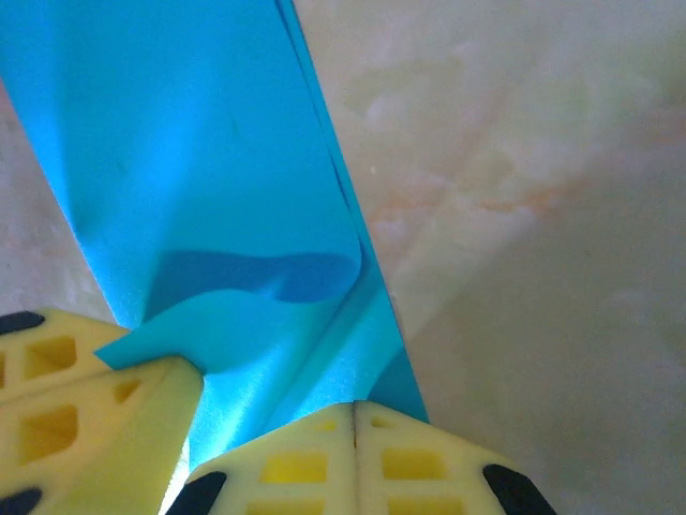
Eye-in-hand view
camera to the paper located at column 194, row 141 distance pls Roughly 9.4cm from the viewpoint.
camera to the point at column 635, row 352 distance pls Roughly 6.0cm from the viewpoint.
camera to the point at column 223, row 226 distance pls Roughly 9.8cm from the viewpoint.
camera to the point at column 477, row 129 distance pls Roughly 6.3cm from the viewpoint.
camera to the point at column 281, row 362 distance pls Roughly 10.0cm from the viewpoint.
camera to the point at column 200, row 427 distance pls Roughly 12.3cm from the viewpoint.
